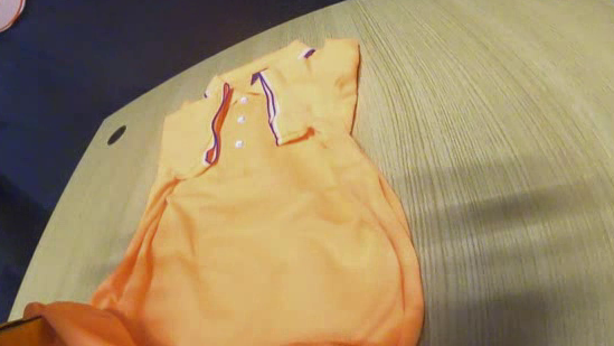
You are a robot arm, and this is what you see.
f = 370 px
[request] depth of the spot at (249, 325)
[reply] Approx. 0.210 metres
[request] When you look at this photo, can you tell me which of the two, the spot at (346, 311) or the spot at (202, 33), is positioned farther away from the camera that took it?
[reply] The spot at (202, 33)
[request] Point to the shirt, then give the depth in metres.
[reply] (273, 263), 0.240 metres
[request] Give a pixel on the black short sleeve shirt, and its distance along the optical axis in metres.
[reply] Not in view
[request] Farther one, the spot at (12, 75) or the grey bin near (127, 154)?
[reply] Grey bin not visible
